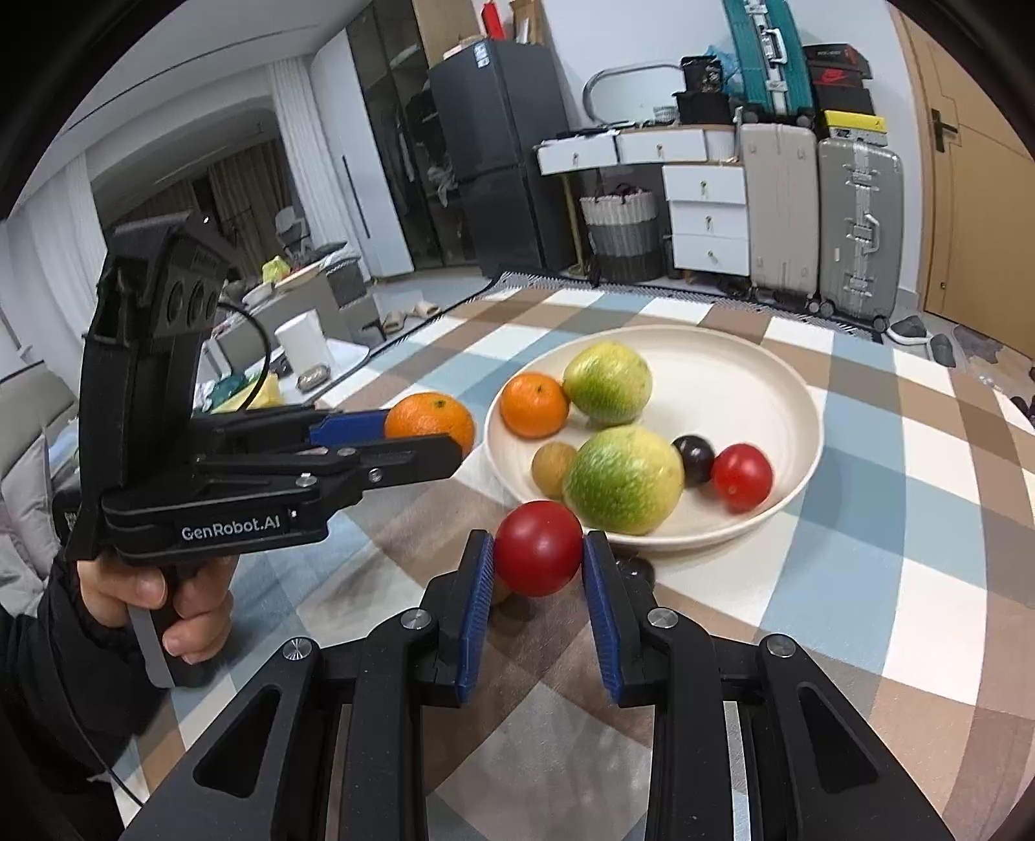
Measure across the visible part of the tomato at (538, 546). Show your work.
Actual size ≈ 3.0 cm
Endpoints: (538, 500), (538, 597)
Size in the image = 597 − 500 = 97 px
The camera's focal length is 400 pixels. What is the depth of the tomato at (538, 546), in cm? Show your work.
Depth = focal length × actual size / size in the image = 400 × 3.0 / 97 = 12.4 cm
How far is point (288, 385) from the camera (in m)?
0.691
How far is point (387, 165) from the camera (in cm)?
218.2
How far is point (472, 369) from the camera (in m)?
0.354
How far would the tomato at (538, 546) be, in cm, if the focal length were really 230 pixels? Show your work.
Depth = focal length × actual size / size in the image = 230 × 3.0 / 97 = 7.1 cm
